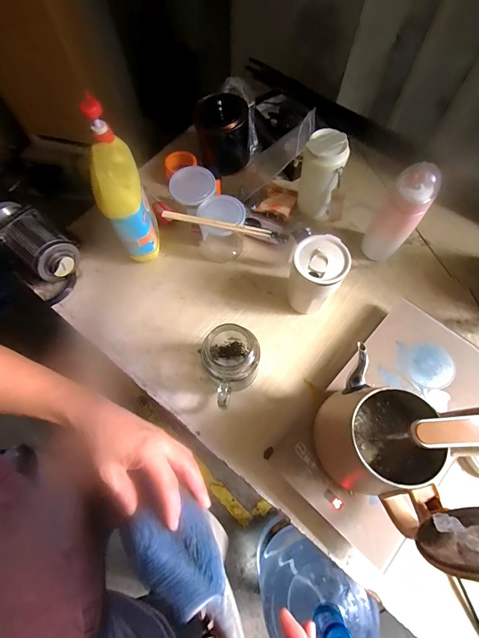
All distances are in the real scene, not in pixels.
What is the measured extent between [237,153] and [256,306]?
0.362 meters

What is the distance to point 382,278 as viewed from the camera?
0.610m

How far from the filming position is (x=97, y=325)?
592 mm

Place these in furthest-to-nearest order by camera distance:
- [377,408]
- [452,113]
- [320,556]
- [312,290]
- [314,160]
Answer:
[452,113] → [320,556] → [314,160] → [312,290] → [377,408]

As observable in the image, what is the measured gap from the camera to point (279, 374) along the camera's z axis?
55.2 cm

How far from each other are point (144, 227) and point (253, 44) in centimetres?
64.5

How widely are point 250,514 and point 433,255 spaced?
39.39 inches

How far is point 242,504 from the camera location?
1.103m

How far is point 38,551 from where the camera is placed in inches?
10.60

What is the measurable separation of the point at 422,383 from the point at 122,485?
45.8cm

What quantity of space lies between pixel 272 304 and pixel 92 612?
1.596ft

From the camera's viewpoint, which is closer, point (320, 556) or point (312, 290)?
point (312, 290)

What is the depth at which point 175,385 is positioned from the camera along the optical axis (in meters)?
0.554

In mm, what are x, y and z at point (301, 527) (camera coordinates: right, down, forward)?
(92, 310, 460)

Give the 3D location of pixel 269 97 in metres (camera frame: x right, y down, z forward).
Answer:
(0.075, -0.549, 0.769)

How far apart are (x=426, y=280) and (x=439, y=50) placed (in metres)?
0.639

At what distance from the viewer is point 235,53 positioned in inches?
34.44

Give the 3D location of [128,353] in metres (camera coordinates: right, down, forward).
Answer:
(-0.203, 0.063, 0.568)

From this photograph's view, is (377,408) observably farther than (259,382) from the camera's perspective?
No

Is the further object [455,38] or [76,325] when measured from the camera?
[455,38]

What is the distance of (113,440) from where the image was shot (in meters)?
0.315

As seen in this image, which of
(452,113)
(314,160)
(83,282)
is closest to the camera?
(314,160)

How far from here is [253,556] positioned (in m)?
1.016
